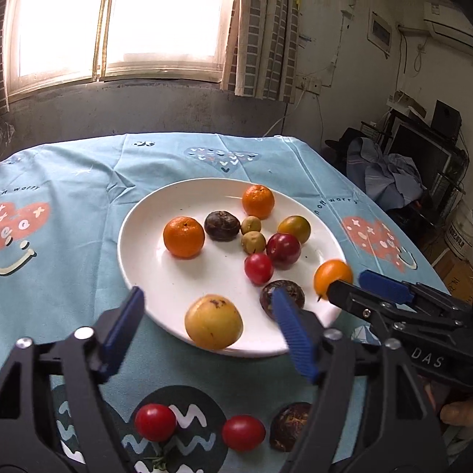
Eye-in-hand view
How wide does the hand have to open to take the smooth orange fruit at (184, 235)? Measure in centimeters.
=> 4.2 cm
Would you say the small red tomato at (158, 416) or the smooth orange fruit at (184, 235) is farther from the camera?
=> the smooth orange fruit
